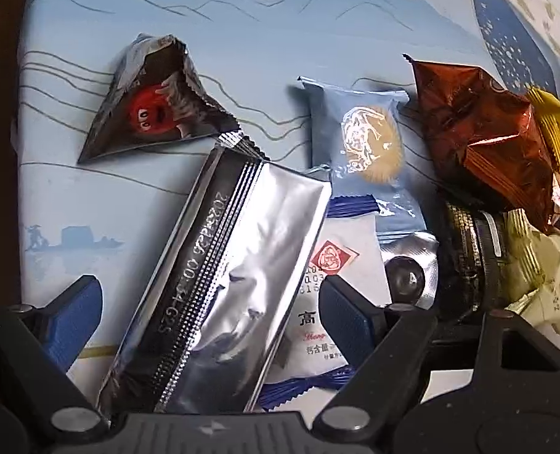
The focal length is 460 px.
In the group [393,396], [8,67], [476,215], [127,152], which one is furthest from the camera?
[8,67]

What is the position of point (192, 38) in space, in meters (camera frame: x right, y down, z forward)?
(-0.041, -0.090, 0.205)

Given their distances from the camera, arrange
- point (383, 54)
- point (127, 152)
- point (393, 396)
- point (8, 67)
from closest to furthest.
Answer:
point (393, 396) < point (127, 152) < point (383, 54) < point (8, 67)

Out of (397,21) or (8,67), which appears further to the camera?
(8,67)

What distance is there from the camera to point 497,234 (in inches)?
8.55

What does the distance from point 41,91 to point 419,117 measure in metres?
0.196

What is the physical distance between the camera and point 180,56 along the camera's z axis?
0.141 meters

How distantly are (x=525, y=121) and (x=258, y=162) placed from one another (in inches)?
5.48

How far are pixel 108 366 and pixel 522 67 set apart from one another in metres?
0.364

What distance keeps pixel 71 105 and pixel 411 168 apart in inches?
6.57

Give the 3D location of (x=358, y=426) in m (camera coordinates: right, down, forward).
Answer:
(0.012, 0.030, 0.064)

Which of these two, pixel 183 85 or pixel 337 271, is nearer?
pixel 183 85

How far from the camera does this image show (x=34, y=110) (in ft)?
0.540

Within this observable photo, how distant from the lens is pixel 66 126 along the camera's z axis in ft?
0.554

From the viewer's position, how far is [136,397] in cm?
13.4

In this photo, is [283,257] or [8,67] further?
[8,67]

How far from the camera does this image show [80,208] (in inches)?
6.43

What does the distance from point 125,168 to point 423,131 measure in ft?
0.528

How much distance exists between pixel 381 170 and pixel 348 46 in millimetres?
84

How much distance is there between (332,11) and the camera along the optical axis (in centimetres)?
25.1

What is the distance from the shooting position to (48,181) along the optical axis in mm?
160

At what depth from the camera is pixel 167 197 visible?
0.179 m

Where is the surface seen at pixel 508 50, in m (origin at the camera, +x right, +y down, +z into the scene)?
(0.194, -0.137, 0.328)
